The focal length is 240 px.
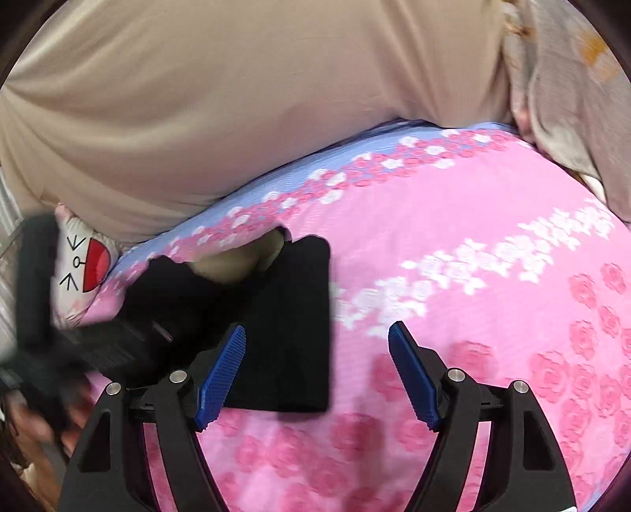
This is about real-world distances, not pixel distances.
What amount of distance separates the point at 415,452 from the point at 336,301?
0.145 meters

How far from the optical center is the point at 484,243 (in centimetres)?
19.5

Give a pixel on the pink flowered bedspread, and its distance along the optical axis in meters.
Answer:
(473, 276), 0.177 meters

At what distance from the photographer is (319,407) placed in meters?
0.146

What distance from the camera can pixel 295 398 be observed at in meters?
0.152

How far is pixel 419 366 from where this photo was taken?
8.1cm

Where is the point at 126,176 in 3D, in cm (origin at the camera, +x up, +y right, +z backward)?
(21.9, -47.5, -43.6)

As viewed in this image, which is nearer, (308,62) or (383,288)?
(383,288)

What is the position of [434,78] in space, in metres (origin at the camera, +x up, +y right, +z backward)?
(0.352, 0.223, -0.317)

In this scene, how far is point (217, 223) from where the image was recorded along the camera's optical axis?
49.8 cm

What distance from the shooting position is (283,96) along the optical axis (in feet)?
1.150

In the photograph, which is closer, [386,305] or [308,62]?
[386,305]

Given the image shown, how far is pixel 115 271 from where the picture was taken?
0.649 metres

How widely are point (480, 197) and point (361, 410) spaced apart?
272 millimetres

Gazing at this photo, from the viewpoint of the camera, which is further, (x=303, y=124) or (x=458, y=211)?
(x=303, y=124)

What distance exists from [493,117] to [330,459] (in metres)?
0.630

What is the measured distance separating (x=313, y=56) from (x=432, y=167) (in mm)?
276

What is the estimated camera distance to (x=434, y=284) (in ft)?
0.622
